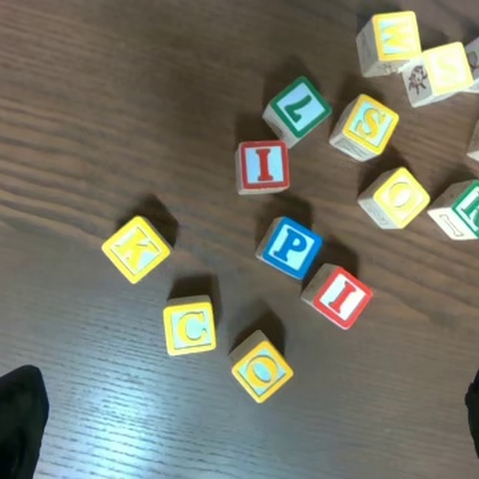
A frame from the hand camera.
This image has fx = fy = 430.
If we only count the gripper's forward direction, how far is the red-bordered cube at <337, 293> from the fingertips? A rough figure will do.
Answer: 16 centimetres
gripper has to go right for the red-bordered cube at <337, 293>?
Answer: Yes
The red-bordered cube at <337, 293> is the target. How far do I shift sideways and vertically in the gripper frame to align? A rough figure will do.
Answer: Right 5 centimetres, down 8 centimetres
